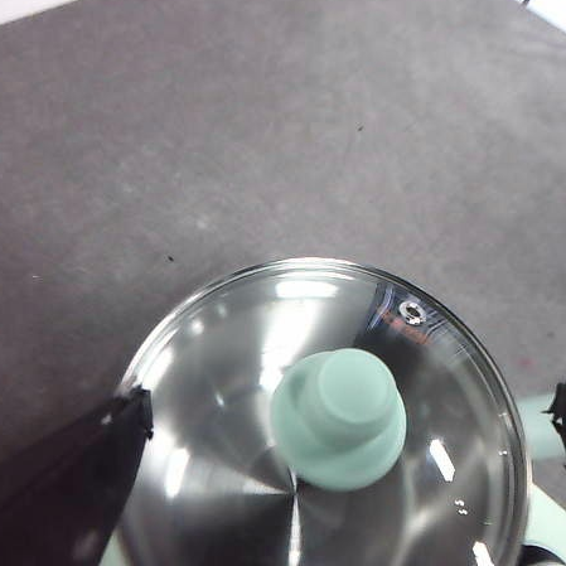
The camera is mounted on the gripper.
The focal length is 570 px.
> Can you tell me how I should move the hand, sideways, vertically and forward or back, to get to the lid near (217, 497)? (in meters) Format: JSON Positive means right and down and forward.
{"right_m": -0.05, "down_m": 0.08, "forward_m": 0.06}
